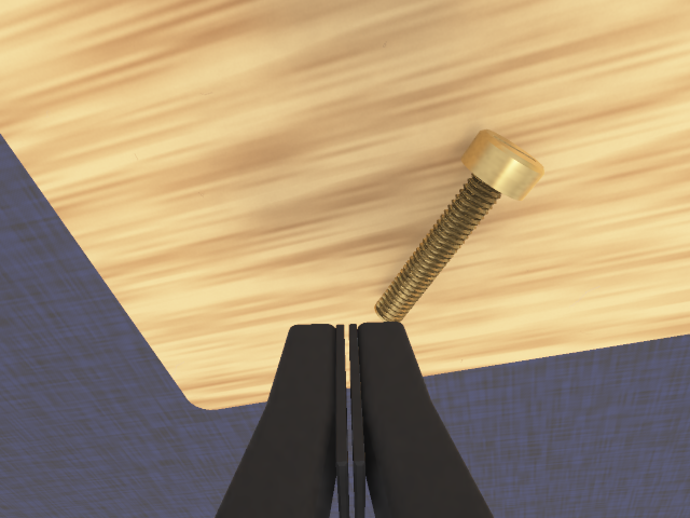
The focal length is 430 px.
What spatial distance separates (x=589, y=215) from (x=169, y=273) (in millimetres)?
158

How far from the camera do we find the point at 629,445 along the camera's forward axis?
0.729 ft

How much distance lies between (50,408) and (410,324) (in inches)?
7.40

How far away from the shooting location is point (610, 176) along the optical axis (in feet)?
0.467

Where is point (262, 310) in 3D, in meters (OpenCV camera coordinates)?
(-0.034, 0.021, 0.178)

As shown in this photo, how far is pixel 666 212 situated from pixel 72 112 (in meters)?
0.201

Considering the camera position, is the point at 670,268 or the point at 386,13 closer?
the point at 386,13

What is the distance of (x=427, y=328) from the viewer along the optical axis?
18.1cm

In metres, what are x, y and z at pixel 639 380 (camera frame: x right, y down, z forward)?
(0.135, 0.056, 0.196)

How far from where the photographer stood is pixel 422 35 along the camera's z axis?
121 millimetres

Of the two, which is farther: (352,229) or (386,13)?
(352,229)

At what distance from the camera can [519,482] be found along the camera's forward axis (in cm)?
24.4

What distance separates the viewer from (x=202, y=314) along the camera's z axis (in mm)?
180

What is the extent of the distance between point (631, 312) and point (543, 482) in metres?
0.127

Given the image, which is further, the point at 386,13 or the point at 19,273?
the point at 19,273

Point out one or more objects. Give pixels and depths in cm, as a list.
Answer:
- bolt (461,217): 13.5 cm

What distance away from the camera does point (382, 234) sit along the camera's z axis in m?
0.157

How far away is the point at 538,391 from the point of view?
0.201 meters
